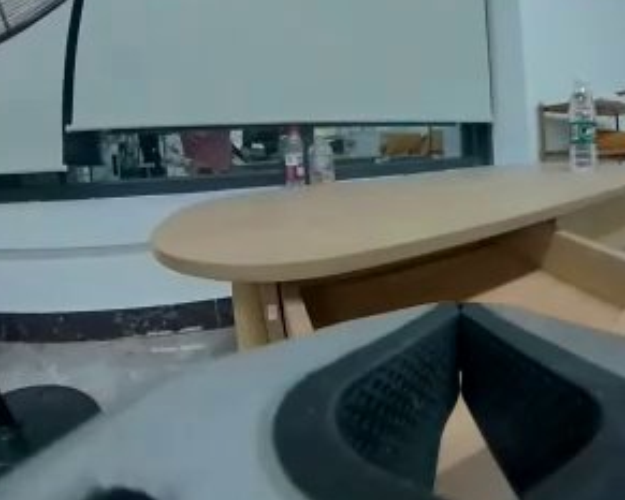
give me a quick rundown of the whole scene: A light wood desk with a rounded end sits by a window with pale blinds mostly pulled down, and a drawer under it is open. Three clear plastic bottles stand on the desk, two near the window and one with a green label at the right. The gripper's dark textured fingers fill the bottom of the view.
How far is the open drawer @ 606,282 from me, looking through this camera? 0.275 meters
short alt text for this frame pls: Gripper facing a wooden desk with bottles
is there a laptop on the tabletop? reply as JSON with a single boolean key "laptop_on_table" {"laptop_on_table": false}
